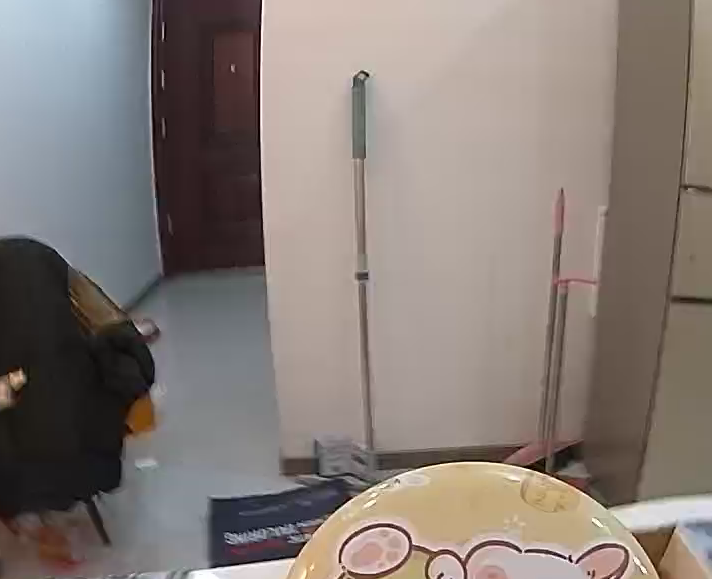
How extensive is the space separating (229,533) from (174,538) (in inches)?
6.77

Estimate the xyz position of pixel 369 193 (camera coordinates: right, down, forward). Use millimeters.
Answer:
(29, -261, 1668)

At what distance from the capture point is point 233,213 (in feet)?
14.233

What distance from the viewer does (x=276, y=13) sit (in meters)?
1.548

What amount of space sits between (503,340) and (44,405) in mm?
1247

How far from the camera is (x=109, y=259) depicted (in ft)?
11.577

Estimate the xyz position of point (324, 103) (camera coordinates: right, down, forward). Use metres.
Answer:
(-0.096, -0.502, 1.610)

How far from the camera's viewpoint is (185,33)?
4030 mm

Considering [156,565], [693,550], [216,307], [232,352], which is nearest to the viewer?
[693,550]

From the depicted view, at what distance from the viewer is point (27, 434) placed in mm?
1252

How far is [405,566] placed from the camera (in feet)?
0.304

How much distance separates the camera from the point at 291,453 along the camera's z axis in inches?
74.11

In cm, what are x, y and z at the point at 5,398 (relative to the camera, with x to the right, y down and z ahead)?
(-80.4, 18.7, 122.6)

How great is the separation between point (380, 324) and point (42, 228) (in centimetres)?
189.5

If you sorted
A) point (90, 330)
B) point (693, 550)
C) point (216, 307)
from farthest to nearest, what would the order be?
point (216, 307)
point (90, 330)
point (693, 550)

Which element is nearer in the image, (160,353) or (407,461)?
(407,461)

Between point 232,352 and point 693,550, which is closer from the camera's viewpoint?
point 693,550

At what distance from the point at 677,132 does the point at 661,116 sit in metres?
0.092

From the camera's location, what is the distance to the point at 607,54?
1541 mm

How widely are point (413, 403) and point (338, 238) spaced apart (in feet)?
1.775

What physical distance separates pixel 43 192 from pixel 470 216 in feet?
6.967

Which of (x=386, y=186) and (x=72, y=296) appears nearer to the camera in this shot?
(x=72, y=296)

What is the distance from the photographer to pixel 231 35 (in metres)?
4.029
